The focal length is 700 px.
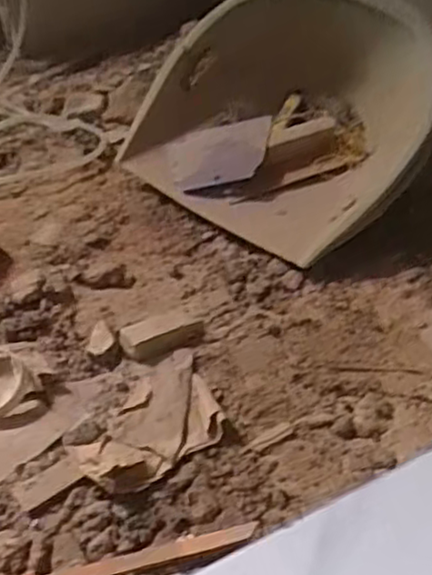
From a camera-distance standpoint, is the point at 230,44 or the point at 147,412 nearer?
the point at 147,412

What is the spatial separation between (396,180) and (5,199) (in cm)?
60.6

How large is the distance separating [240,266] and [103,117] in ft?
1.72

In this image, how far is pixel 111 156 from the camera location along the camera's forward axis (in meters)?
1.21

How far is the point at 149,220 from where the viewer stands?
1.07 meters

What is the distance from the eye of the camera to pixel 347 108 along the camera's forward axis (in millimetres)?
1200

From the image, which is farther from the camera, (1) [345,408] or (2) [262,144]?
(2) [262,144]

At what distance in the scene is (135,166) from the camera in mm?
1152

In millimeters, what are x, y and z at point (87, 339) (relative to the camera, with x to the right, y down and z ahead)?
(-151, 62, 836)

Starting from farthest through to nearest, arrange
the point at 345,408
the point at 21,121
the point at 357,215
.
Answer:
the point at 21,121 → the point at 357,215 → the point at 345,408

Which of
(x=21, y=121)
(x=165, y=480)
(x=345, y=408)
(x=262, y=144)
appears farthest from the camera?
(x=21, y=121)

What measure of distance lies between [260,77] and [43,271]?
52.1 cm

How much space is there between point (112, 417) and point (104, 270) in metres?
0.27

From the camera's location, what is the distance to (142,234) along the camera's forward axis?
104.2cm

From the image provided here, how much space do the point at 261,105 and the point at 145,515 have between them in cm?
80.2

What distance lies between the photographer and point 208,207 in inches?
42.33

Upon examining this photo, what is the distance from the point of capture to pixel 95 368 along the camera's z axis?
2.657 ft

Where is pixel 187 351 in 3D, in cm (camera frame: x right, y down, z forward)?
(-3.3, 7.6, 83.6)

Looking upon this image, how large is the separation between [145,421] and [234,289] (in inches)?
10.30

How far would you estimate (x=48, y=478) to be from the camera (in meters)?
0.69

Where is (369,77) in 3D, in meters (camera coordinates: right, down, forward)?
(0.262, -0.356, 1.206)

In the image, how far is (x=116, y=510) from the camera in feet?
2.18

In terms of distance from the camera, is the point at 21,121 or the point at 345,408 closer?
the point at 345,408
